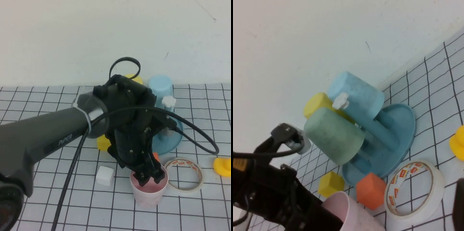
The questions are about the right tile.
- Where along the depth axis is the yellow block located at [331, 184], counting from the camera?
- 55.6 cm
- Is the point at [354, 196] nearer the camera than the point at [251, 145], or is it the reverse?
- the point at [354, 196]
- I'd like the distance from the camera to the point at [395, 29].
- 61.2 cm
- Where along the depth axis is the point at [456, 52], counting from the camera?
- 55.8 cm
